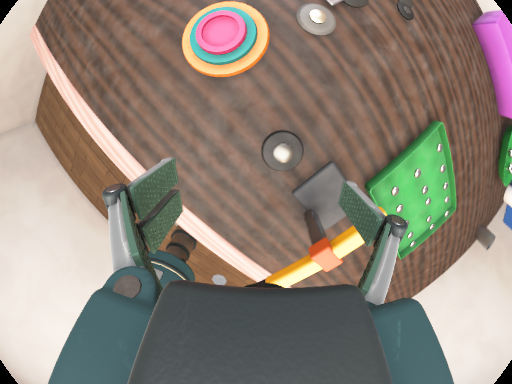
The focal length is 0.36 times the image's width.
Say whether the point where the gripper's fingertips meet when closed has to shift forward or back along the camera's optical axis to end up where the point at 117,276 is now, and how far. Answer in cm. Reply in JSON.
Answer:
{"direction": "back", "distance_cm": 13.2}

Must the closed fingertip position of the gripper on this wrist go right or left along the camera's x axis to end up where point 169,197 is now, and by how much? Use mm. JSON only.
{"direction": "left", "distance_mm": 86}

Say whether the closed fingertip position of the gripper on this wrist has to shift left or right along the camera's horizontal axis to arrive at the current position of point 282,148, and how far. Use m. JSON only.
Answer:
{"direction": "right", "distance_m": 0.048}

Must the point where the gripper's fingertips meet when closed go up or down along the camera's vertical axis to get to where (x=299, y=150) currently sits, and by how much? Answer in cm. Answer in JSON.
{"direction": "up", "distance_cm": 8.2}

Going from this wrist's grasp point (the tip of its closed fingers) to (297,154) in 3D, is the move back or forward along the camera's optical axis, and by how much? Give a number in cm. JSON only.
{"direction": "forward", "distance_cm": 19.2}

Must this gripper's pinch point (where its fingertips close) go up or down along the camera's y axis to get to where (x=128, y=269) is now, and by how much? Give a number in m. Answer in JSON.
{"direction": "down", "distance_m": 0.028}

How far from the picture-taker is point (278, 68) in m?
0.302

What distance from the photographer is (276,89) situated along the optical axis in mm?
322

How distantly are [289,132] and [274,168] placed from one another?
0.269ft

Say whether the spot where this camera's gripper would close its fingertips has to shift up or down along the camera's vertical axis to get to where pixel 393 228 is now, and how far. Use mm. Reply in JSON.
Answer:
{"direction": "down", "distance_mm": 28}

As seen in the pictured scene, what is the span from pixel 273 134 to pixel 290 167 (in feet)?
0.258

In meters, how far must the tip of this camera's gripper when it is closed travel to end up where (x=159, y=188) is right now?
0.092

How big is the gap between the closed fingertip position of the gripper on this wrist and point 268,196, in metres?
0.255

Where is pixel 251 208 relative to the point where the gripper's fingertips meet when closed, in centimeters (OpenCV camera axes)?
(-1.5, 4.3, 27.1)

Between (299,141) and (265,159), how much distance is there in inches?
3.13

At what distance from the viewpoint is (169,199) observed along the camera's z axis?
160mm

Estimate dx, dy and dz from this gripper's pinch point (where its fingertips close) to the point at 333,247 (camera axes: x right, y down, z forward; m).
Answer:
(0.127, 0.096, 0.107)

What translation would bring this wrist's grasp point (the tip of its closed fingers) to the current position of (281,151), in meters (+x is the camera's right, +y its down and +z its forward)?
(0.047, -0.077, 0.181)

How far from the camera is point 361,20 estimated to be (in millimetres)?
227

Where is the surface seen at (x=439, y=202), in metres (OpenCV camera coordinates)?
(0.630, 0.036, 0.408)
